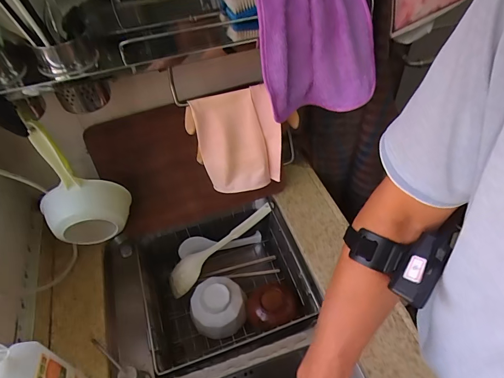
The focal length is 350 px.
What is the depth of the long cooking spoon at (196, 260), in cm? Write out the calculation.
Edge pixels: (172, 293), (267, 202)
Real size across the line of sight ≈ 29.2 cm
Size in pixels = √((267 - 172)² + (293 - 202)²) = 132 px
Depth = focal length × real size / size in pixels = 350 × 29.2 / 132 = 77.4 cm
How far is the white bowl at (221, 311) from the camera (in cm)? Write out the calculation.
Edge pixels: (218, 276), (218, 339)
Real size across the line of sight ≈ 13.0 cm
Size in pixels = 339 - 276 = 63 px
Depth = focal length × real size / size in pixels = 350 × 13.0 / 63 = 72.2 cm
